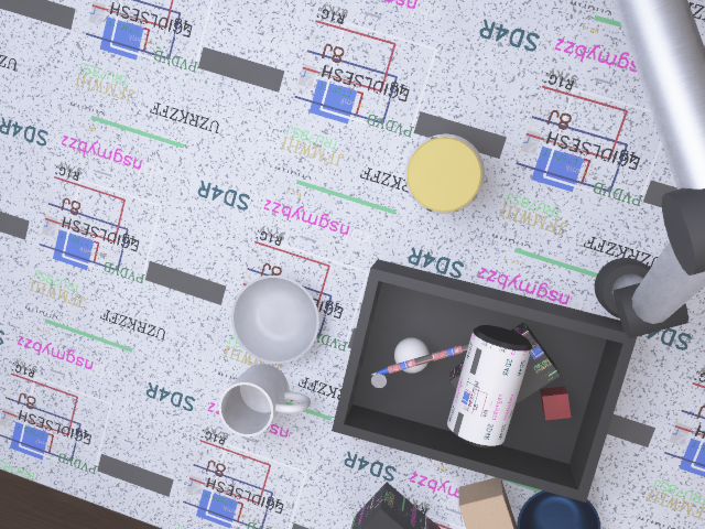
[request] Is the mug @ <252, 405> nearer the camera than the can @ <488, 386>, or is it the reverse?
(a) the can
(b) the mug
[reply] a
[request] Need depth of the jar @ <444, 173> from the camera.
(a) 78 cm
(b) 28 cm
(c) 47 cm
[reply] a
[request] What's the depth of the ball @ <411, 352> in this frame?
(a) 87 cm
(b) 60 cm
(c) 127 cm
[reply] a
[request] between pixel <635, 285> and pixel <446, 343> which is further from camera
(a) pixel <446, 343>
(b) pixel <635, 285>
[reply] a
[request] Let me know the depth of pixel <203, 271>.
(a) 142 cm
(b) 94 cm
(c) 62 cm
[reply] b
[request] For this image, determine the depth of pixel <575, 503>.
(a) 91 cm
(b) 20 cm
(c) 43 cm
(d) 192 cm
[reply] a
